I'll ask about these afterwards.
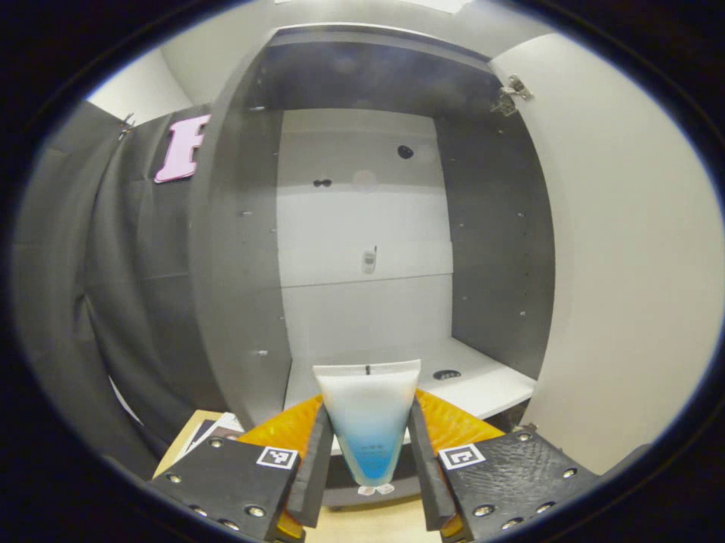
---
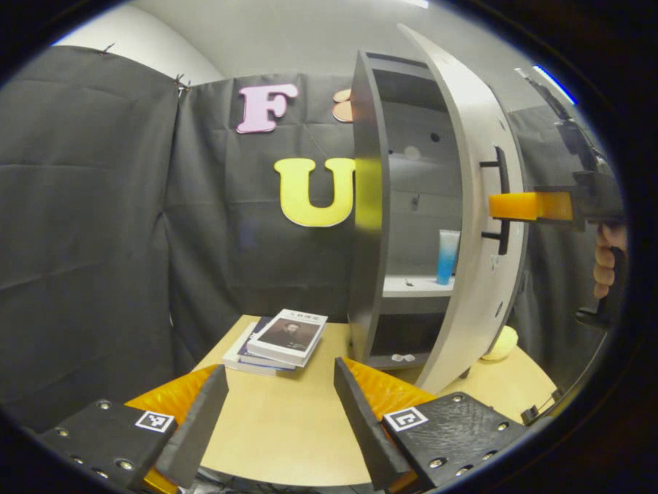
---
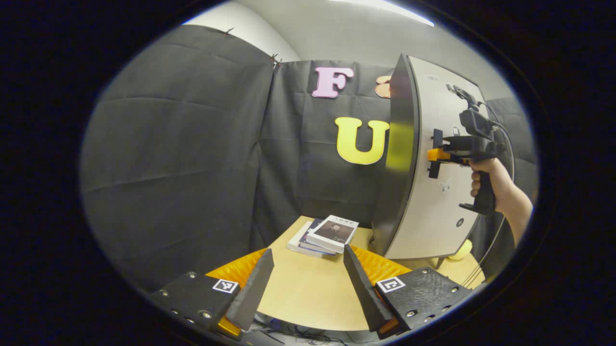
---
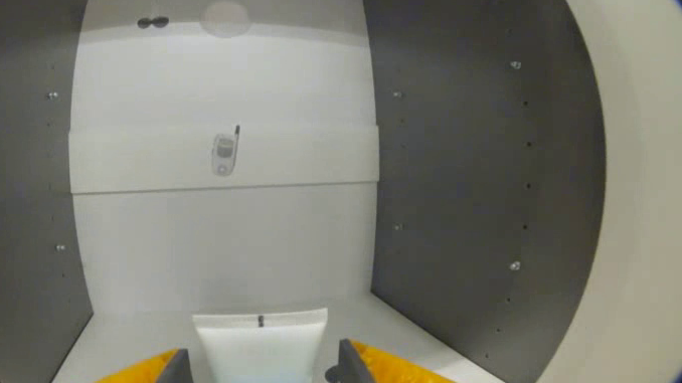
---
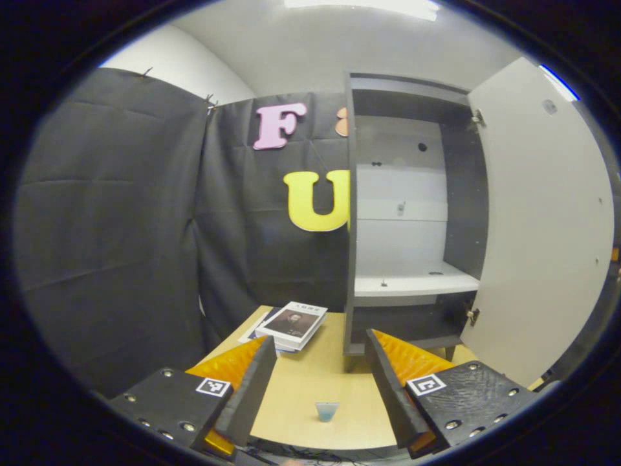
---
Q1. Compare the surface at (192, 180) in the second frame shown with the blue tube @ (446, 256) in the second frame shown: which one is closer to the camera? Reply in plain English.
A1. Between the surface at (192, 180) in the second frame shown and the blue tube @ (446, 256) in the second frame shown, the one closer to the camera is the blue tube @ (446, 256) in the second frame shown.

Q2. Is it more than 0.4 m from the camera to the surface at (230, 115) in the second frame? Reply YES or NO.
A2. YES

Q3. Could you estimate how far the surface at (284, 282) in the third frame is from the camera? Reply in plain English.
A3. The camera is separated from the surface at (284, 282) in the third frame by 0.434 m.

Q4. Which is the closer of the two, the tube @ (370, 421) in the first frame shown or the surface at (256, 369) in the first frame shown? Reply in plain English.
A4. Of the tube @ (370, 421) in the first frame shown and the surface at (256, 369) in the first frame shown, the one in front from the camera's view is the tube @ (370, 421) in the first frame shown.

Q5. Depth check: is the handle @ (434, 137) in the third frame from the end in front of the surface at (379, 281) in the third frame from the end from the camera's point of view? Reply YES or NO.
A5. NO

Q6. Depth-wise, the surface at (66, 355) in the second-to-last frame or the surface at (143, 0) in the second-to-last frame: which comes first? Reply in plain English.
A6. Of the surface at (66, 355) in the second-to-last frame and the surface at (143, 0) in the second-to-last frame, nearest the camera position is the surface at (66, 355) in the second-to-last frame.

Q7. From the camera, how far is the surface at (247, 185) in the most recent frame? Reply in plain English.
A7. The camera is separated from the surface at (247, 185) in the most recent frame by 1.037 m.

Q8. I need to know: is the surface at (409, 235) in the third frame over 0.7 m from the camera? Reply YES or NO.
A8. NO

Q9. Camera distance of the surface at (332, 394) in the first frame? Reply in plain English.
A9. Seen from the camera, the surface at (332, 394) in the first frame lies at a depth of 0.103 m.

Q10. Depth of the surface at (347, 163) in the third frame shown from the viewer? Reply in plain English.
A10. The distance from the camera to the surface at (347, 163) in the third frame shown is 0.936 m.

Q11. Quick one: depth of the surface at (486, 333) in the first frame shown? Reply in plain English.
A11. Along the camera's viewing axis, the surface at (486, 333) in the first frame shown is 0.400 m out.

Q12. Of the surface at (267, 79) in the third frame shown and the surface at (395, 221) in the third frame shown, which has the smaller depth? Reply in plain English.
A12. The surface at (267, 79) in the third frame shown and the surface at (395, 221) in the third frame shown differ in depth, and the closer of them is the surface at (395, 221) in the third frame shown.

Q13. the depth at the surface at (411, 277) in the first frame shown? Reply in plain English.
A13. Relative to the camera, the surface at (411, 277) in the first frame shown sits at a depth of 0.504 m.

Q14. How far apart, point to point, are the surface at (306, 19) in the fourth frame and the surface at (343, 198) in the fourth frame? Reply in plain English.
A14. The vector from the surface at (306, 19) in the fourth frame to the surface at (343, 198) in the fourth frame has a length of 0.272 m.

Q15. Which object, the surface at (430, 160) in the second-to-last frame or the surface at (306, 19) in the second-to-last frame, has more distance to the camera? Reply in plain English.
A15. Between the surface at (430, 160) in the second-to-last frame and the surface at (306, 19) in the second-to-last frame, the object deeper in the scene is the surface at (306, 19) in the second-to-last frame.

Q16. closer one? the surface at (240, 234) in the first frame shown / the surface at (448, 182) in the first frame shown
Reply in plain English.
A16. Comparing how far the surface at (240, 234) in the first frame shown and the surface at (448, 182) in the first frame shown are from the camera, the nearer is the surface at (240, 234) in the first frame shown.

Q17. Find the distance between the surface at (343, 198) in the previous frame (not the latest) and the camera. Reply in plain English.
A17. Measured from the camera, the surface at (343, 198) in the previous frame (not the latest) is 0.398 m away.

